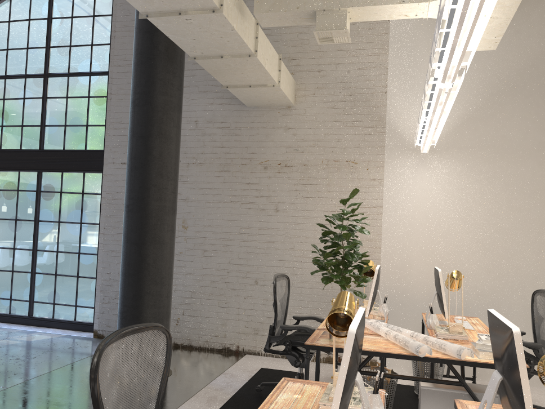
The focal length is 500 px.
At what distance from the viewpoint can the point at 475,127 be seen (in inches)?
217

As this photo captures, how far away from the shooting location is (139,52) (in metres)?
4.97

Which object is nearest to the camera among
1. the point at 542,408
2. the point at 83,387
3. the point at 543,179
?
the point at 542,408

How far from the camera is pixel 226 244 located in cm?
611

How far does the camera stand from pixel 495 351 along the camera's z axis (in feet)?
6.21

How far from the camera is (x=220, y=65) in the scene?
4.63 m

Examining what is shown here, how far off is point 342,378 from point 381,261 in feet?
14.0

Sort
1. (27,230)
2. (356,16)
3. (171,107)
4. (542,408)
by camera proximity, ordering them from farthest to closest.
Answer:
(27,230) > (171,107) > (542,408) > (356,16)

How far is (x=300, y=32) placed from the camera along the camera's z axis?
238 inches

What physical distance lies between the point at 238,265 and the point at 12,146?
13.1 ft

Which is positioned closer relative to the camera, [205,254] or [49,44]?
[205,254]

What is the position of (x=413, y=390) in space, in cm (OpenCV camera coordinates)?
(138, 182, 487)

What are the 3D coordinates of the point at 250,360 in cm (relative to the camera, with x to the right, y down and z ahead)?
(-25, 179, 571)

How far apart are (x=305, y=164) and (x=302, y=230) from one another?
0.78m

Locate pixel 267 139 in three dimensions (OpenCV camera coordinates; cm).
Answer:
(-6, -79, 607)

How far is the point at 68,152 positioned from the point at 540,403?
21.1ft

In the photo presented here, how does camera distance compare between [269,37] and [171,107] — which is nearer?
[171,107]

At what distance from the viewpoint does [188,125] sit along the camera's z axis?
633cm

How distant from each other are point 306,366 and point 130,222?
7.88ft

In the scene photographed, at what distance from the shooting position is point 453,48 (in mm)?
2393

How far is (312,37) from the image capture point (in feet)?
19.7

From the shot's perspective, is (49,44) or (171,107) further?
(49,44)

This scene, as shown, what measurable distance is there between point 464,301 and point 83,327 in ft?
16.1
